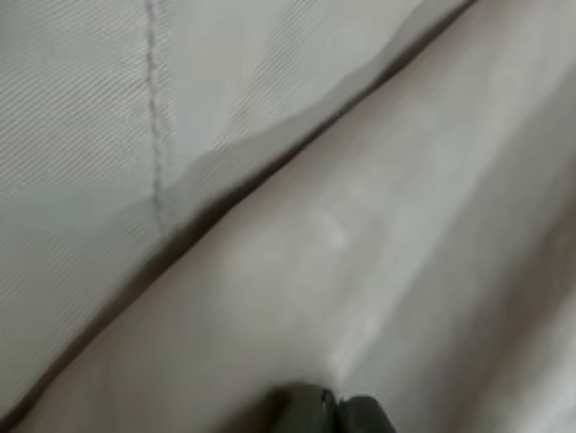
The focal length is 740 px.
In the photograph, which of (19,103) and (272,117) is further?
(272,117)

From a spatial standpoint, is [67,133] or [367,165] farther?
[367,165]

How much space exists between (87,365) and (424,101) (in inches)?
2.45

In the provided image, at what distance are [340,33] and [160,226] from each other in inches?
1.50

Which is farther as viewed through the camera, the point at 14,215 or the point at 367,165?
the point at 367,165

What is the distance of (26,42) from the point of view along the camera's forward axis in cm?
8.2

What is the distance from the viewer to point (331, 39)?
0.107 metres

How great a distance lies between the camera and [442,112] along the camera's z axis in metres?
0.117

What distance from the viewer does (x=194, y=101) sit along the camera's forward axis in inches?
3.79

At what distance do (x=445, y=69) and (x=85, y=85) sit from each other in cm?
5.7

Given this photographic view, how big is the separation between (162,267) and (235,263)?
11mm

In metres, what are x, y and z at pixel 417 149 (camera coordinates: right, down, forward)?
(0.021, -0.011, 0.116)

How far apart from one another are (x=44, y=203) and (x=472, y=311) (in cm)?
7.5

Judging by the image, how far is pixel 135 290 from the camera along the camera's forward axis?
101mm

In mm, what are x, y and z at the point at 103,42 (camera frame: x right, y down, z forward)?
(-21, -20, 86)

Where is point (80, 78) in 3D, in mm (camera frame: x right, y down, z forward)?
(-24, -16, 87)

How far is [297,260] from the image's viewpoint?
10.6cm

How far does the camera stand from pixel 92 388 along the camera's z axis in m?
0.094

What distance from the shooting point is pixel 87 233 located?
95 mm

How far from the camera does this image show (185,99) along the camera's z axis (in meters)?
0.095
